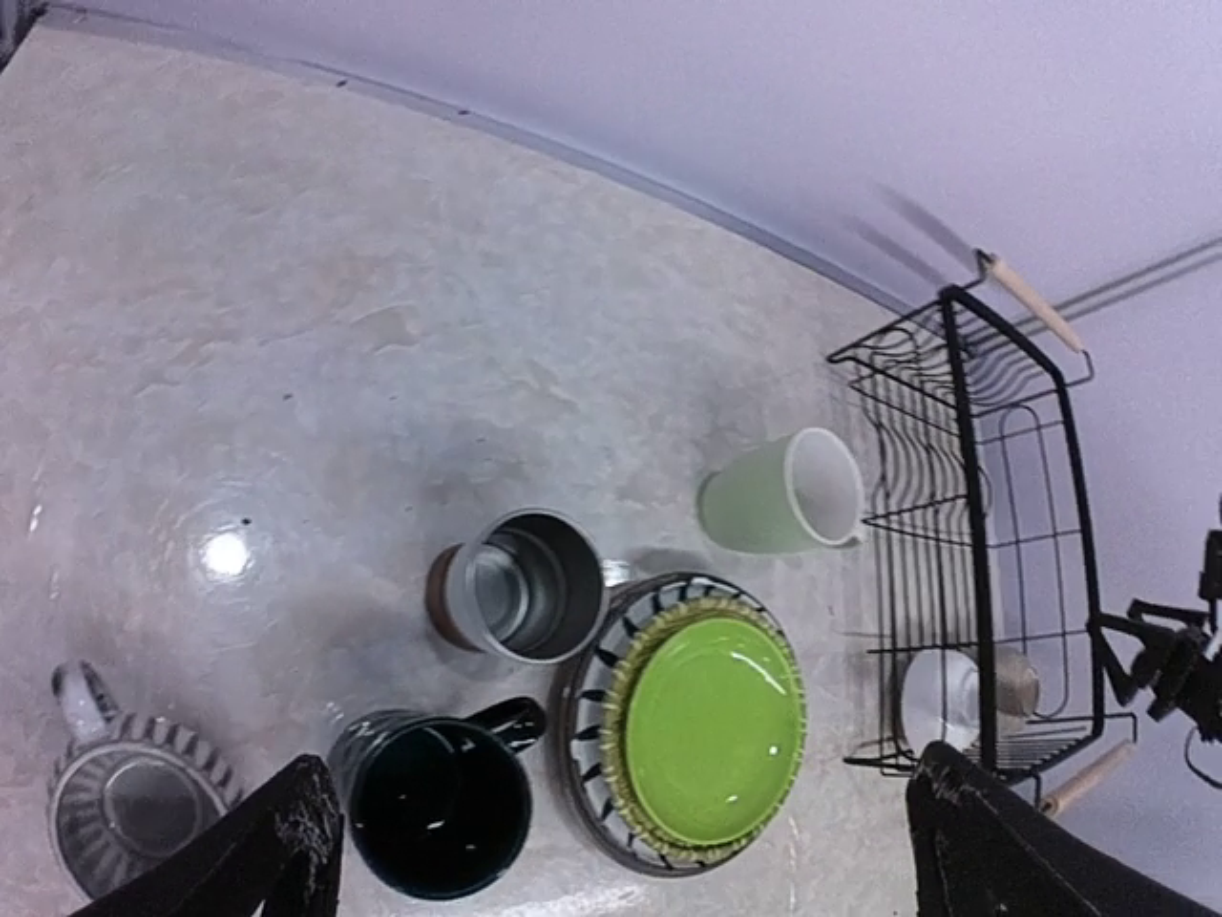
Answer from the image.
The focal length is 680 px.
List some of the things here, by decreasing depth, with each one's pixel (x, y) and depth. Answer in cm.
1. light green cup: [802, 490]; 47.9 cm
2. black wire dish rack: [978, 514]; 46.6 cm
3. green plate: [713, 747]; 41.7 cm
4. green plate: [655, 633]; 40.7 cm
5. stainless steel mug: [529, 587]; 40.3 cm
6. patterned plate: [581, 688]; 38.0 cm
7. black mug: [438, 807]; 31.0 cm
8. stainless steel mug: [128, 791]; 24.8 cm

